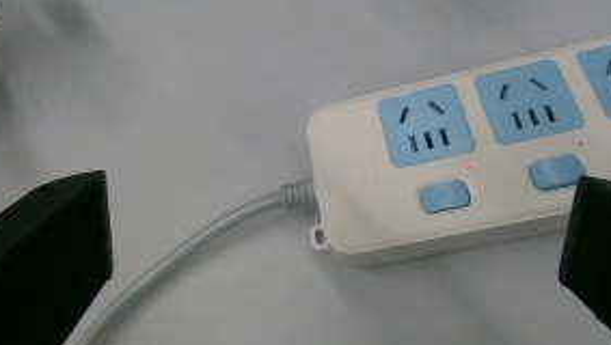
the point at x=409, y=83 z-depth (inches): 9.5
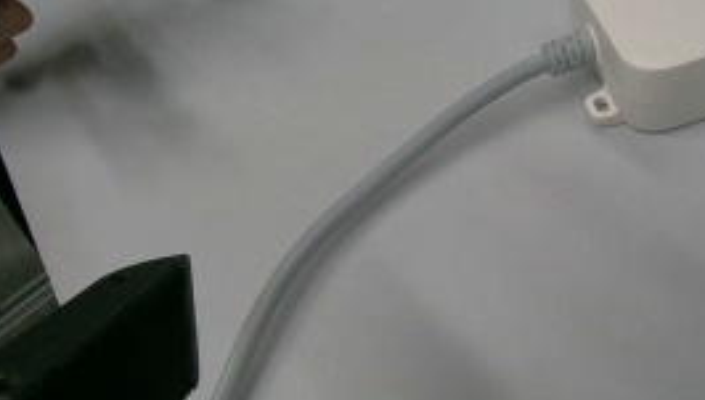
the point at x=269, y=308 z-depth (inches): 7.7
